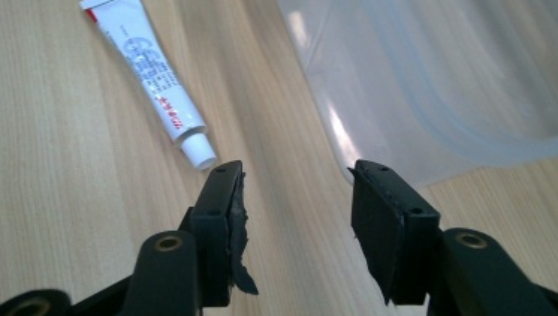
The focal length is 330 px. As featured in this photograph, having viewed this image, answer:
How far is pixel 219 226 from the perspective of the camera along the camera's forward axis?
0.071m

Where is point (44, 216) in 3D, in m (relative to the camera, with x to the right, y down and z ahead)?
(-0.125, 0.031, 0.168)

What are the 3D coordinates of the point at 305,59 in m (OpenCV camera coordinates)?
(0.018, -0.067, 0.221)

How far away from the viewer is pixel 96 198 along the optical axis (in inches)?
6.89

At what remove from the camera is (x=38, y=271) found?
160mm

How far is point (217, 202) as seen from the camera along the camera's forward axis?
0.076m

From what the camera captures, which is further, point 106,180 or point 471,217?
point 471,217

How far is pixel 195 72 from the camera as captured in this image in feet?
0.675

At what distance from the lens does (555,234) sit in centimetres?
20.9

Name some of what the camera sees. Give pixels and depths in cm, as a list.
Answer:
- tube (151, 80): 18.2 cm
- box wall (434, 74): 23.2 cm

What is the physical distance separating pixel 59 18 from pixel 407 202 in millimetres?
235

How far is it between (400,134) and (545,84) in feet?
0.417

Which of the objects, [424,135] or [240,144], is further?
[424,135]

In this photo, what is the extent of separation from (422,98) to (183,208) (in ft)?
0.567

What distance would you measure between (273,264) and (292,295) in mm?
20

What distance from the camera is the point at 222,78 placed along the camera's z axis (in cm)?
20.7

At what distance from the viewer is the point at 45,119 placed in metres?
0.184

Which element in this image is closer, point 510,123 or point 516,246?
point 516,246
